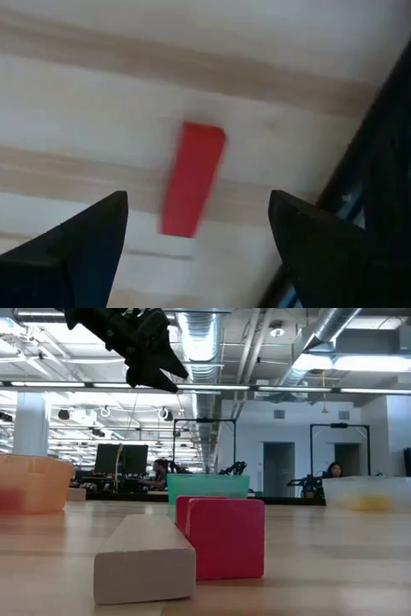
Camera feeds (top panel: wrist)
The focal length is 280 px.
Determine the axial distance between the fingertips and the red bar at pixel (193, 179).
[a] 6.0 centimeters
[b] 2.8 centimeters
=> a
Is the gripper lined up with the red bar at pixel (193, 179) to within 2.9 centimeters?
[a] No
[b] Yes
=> b
